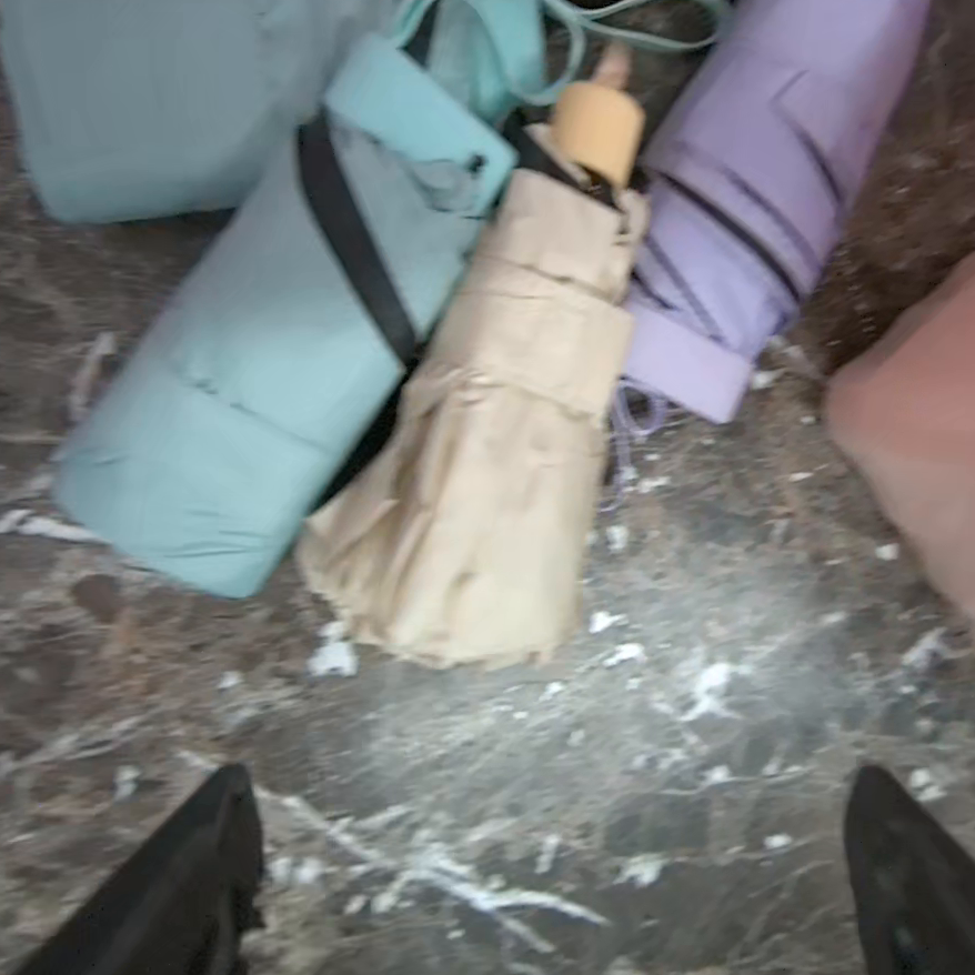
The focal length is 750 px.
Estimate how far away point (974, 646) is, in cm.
30.0
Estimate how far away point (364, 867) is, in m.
0.273
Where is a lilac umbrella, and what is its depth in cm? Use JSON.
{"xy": [763, 147], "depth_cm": 23.4}
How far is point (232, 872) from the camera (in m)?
0.085
